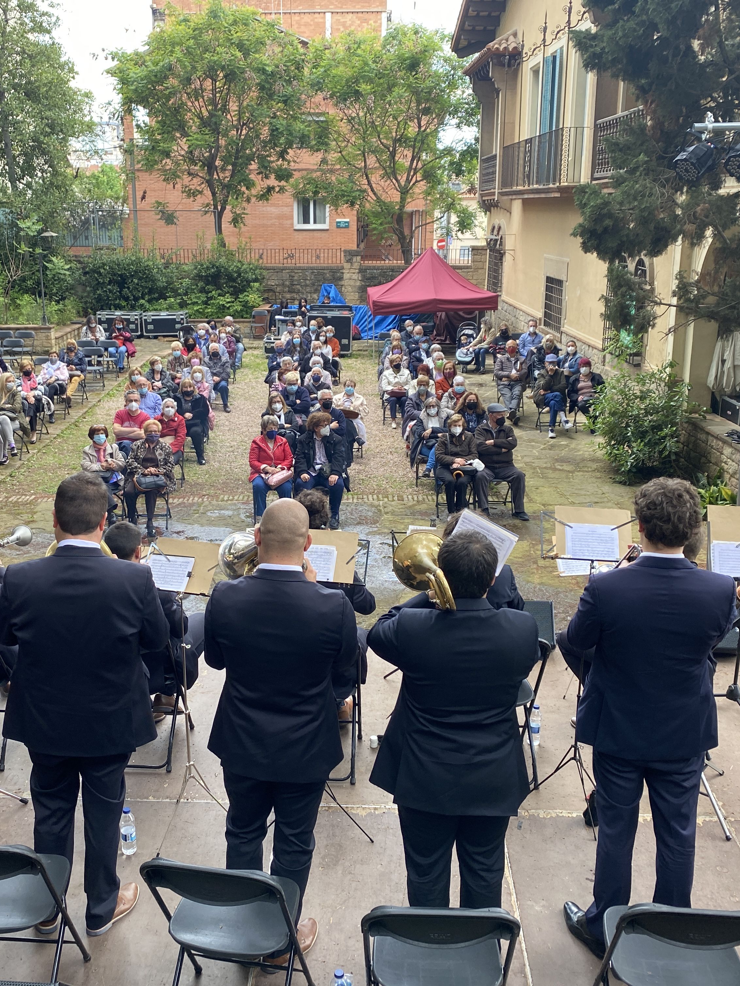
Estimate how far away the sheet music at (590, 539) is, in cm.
545.3
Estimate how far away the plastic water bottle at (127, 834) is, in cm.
453.5
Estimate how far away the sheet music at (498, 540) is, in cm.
451.2
